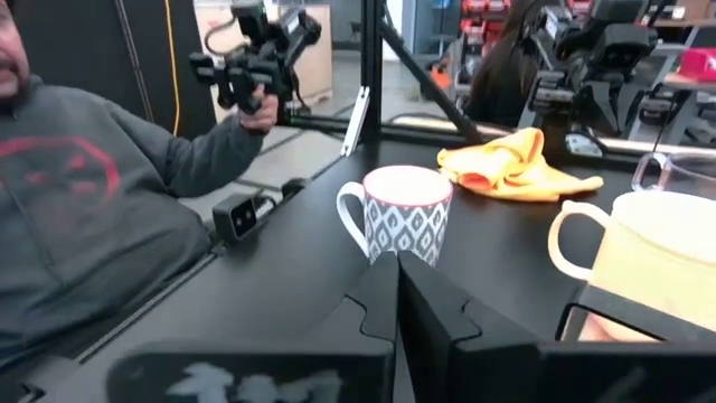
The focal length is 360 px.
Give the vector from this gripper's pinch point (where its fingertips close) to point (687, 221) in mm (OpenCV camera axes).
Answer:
(210, -7, 130)

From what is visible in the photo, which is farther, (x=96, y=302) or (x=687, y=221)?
(x=96, y=302)

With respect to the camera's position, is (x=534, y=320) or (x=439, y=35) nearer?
(x=534, y=320)

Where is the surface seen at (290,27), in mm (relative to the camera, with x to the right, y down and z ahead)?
(-145, -380, 772)

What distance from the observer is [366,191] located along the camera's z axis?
0.34 m

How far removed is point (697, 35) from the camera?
2.94 m

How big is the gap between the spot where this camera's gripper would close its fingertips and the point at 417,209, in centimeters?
20.7

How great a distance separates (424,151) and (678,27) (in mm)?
3615

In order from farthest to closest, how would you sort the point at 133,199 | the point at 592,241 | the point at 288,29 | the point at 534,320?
the point at 288,29 > the point at 133,199 > the point at 592,241 > the point at 534,320

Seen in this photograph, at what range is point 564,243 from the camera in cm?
44.0

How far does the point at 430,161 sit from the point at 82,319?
63.8 cm

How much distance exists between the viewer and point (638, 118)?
486mm

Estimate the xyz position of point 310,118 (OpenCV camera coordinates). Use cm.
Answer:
(-11.3, -20.7, 86.7)

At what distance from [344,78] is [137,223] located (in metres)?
4.32

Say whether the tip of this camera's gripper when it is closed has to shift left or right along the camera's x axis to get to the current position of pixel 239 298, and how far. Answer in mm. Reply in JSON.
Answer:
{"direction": "left", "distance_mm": 129}

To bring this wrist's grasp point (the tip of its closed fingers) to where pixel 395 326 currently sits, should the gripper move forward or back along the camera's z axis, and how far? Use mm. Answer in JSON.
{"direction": "back", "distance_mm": 45}

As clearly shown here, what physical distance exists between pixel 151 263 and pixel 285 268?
0.39 meters

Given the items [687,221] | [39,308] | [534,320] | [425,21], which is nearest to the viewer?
[687,221]

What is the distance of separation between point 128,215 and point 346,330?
0.72m

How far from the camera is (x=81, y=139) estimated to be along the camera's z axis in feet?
2.04

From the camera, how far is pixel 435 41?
15.855 feet

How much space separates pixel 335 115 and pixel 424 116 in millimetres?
219

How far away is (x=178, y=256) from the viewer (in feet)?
2.30

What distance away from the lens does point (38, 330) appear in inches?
21.35

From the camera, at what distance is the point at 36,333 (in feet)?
1.77

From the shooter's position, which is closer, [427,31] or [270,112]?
[270,112]

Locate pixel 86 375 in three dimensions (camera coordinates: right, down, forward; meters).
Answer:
(-0.216, 0.136, 0.284)
